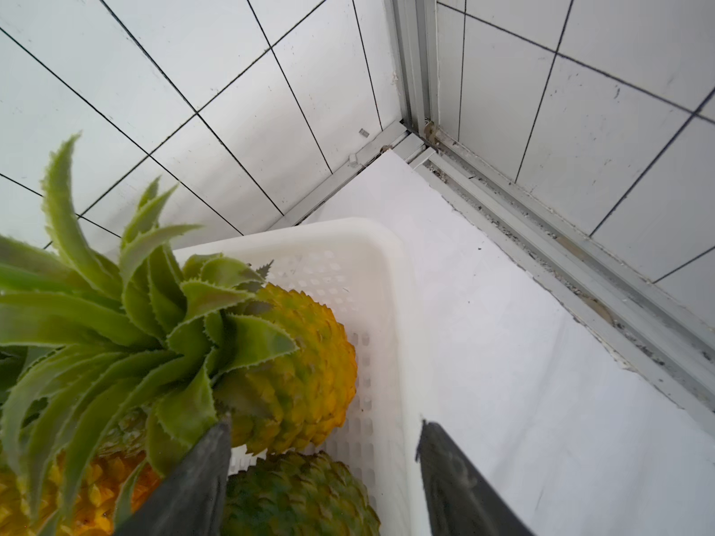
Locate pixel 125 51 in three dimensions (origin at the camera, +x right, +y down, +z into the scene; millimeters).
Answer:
(-153, -133, 182)

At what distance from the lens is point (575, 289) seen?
269 mm

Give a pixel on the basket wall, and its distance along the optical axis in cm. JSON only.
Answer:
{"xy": [383, 278], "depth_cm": 18.2}

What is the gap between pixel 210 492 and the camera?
0.212 feet

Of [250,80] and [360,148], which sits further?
[360,148]

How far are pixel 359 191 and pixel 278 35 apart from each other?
0.15m

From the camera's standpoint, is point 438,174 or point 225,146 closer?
point 225,146

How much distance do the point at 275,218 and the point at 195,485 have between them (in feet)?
1.06

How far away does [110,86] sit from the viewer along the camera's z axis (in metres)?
0.19

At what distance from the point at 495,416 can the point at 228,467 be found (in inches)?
8.00

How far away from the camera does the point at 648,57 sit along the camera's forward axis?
0.17m

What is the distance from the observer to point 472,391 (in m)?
0.23

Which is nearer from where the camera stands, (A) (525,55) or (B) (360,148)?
(A) (525,55)

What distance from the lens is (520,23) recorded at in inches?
8.20

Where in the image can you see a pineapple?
(303,362)

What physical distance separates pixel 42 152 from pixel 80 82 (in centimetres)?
5.5

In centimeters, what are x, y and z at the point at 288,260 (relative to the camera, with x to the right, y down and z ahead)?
(-4.9, -0.5, 20.7)

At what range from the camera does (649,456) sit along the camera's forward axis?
19.7 centimetres

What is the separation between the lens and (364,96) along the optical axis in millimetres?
318
